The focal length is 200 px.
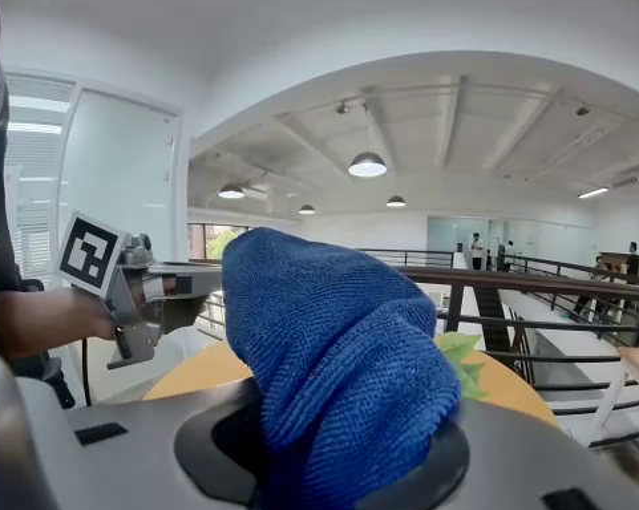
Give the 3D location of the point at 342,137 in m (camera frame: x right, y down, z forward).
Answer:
(0.490, -2.642, 4.195)

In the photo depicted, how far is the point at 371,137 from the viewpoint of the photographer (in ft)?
13.540

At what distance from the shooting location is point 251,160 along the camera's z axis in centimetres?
461.9

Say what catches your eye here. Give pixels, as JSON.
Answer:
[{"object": "cloth", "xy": [335, 359]}]

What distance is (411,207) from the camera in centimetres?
580.8

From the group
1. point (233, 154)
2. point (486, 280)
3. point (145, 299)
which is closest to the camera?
point (145, 299)

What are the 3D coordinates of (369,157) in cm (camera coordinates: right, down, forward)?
(64.6, -127.9, 246.1)

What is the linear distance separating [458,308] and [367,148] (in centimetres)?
480.8

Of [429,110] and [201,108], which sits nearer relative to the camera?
[201,108]

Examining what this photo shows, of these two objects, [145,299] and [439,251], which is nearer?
[145,299]

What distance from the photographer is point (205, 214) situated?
14.480ft

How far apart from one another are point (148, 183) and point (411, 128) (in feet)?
15.264

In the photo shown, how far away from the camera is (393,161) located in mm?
5277

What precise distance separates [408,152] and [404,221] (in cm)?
207.0

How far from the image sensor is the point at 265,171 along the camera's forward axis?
500.8 cm

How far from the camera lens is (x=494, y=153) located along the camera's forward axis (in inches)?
151.90

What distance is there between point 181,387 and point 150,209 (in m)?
1.605

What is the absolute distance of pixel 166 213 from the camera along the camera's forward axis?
1.507m
